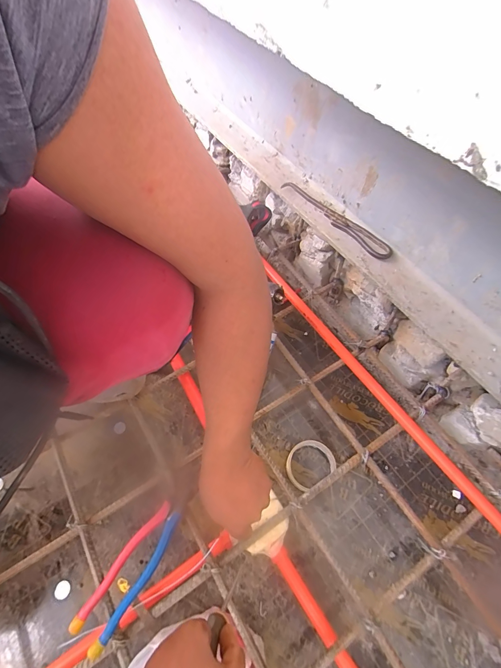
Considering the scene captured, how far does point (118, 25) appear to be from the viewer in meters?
0.154

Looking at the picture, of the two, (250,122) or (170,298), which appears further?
(250,122)

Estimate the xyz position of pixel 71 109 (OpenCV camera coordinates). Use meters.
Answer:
(-0.089, -0.111, 0.155)

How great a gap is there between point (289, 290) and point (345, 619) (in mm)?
560

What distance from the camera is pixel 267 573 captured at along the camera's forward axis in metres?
0.505

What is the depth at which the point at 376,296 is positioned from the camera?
628 millimetres

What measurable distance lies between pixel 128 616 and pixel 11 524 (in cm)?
27.0

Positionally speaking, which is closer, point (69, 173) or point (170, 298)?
point (69, 173)

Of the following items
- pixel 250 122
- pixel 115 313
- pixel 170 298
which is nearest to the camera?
pixel 115 313

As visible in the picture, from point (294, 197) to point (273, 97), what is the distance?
0.214 metres

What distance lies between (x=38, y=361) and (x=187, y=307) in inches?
4.85

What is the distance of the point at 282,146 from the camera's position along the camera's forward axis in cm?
70.8

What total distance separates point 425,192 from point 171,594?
0.682m

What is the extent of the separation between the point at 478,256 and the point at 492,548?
18.94 inches

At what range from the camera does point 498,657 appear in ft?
1.482

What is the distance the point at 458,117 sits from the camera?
0.329m

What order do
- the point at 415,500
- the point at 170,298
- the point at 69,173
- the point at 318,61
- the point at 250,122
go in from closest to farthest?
the point at 69,173 < the point at 170,298 < the point at 318,61 < the point at 415,500 < the point at 250,122

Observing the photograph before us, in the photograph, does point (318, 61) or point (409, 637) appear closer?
point (318, 61)

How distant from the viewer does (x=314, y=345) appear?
71.3 centimetres

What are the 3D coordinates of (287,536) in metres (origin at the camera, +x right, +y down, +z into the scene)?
(0.064, 0.346, 0.535)

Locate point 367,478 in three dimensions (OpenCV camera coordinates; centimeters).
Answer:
(21.5, 26.4, 57.3)

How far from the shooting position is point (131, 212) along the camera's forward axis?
20.5 centimetres

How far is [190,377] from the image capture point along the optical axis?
2.068 ft
